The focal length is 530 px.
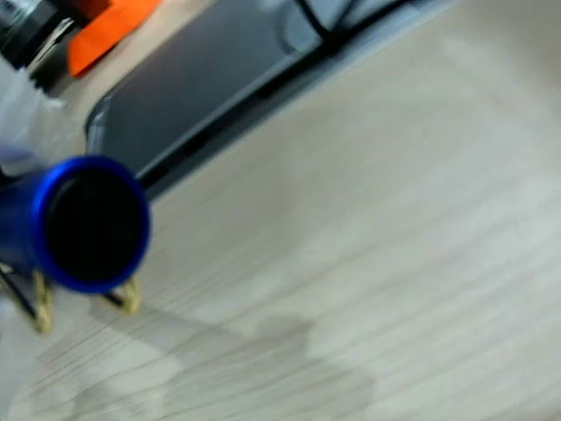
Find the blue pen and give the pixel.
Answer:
[88, 224]

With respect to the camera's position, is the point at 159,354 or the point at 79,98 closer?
the point at 159,354

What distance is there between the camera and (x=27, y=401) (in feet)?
0.575

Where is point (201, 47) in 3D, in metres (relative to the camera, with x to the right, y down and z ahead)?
(-0.047, -0.079, 0.220)

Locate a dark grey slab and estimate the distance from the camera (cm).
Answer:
(218, 79), 19.5 cm

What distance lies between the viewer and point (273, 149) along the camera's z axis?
15.7cm

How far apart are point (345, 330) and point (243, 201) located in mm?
55

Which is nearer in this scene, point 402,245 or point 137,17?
point 402,245

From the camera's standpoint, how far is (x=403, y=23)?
0.153 metres

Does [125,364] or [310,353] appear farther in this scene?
[125,364]

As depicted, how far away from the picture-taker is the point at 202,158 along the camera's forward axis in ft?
0.573

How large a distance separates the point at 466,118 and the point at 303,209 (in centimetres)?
4.9

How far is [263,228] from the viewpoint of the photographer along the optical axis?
142 mm

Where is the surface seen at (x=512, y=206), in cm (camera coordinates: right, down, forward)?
(4.5, -0.3, 10.4)

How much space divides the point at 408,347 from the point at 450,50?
0.275ft

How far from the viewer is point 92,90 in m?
0.297

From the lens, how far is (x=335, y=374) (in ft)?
0.362

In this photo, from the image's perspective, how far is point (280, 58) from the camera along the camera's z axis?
0.178m

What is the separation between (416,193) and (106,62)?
0.877 ft
